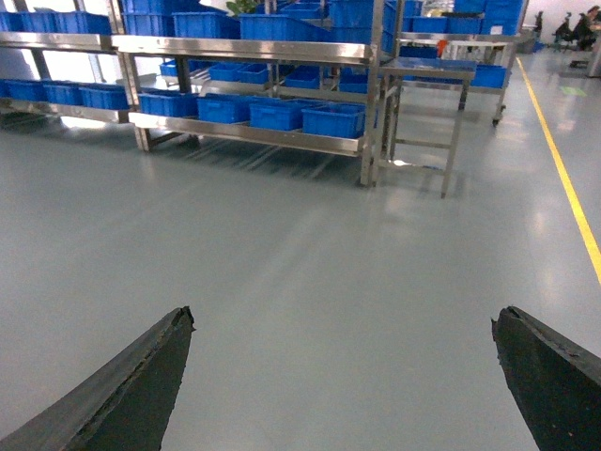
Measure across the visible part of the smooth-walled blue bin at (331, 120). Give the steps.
True size ≈ 39.7 cm
Opposite edges: (303, 119), (364, 122)
Size in pixels = √((364 − 303)² + (122 − 119)²) = 61 px
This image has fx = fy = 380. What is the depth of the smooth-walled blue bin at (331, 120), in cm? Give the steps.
Distance from the camera = focal length × true size / size in pixels = 380 × 39.7 / 61 = 247.3 cm
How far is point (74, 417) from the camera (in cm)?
6.3
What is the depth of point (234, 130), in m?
2.63
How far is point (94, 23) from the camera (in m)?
2.72
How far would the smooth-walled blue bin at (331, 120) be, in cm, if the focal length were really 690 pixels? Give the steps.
Distance from the camera = focal length × true size / size in pixels = 690 × 39.7 / 61 = 449.1 cm
